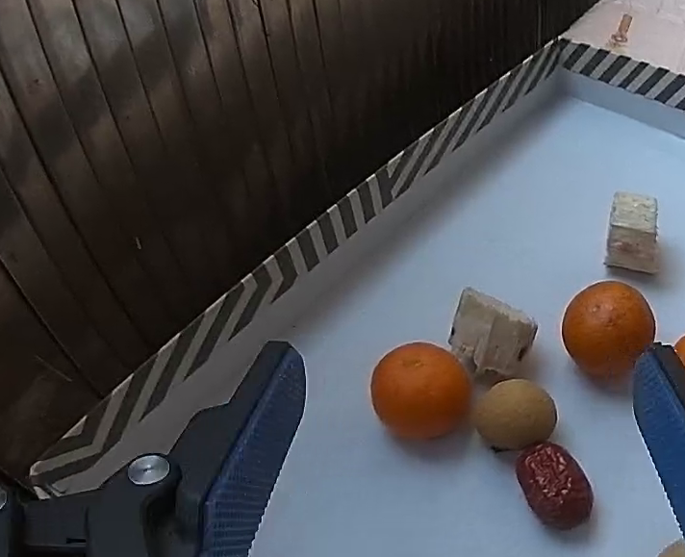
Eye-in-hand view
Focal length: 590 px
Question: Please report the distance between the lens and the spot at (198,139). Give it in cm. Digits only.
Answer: 31.8

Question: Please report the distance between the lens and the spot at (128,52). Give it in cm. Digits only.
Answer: 26.1

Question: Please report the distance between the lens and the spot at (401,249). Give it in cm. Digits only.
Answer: 25.1

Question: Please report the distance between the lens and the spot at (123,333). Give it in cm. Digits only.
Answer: 31.9

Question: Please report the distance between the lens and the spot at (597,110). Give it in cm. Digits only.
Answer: 29.5

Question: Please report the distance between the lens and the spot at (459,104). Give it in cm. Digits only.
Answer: 53.8

